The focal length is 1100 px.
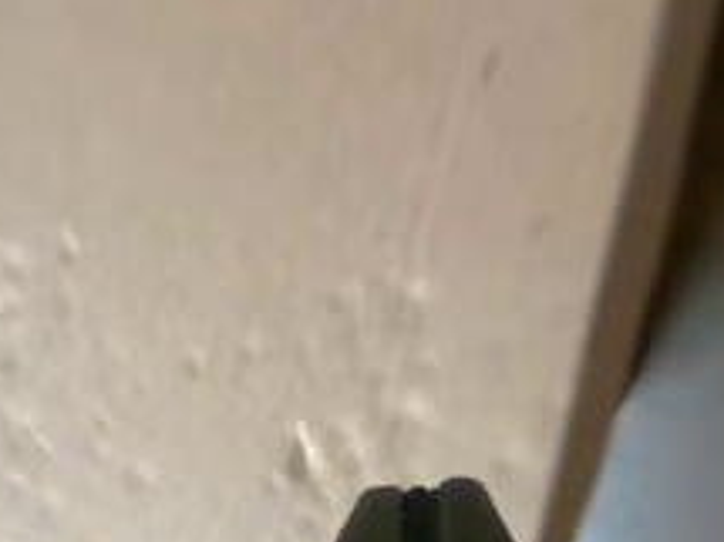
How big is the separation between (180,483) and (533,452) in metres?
0.050

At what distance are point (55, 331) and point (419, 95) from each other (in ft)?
0.206

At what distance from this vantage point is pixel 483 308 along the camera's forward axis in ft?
0.479

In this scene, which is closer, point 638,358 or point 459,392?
point 459,392

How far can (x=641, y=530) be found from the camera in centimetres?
26.2

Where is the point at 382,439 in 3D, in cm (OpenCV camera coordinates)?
(0.3, 2.2, 14.9)

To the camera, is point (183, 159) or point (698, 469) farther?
point (698, 469)

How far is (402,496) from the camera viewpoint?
92mm

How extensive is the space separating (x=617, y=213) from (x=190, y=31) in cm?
6.6

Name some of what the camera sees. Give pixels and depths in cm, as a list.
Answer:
- lid (102, 65): 16.0 cm

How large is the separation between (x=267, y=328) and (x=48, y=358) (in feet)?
0.110

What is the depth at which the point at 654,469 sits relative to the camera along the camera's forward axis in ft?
0.845

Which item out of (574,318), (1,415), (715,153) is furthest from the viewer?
(715,153)

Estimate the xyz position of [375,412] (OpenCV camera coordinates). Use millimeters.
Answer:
(2, 19, 149)

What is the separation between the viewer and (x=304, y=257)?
6.00 inches

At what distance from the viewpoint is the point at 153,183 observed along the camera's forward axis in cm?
15.8

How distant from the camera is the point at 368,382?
15.0cm

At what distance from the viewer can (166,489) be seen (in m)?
0.158
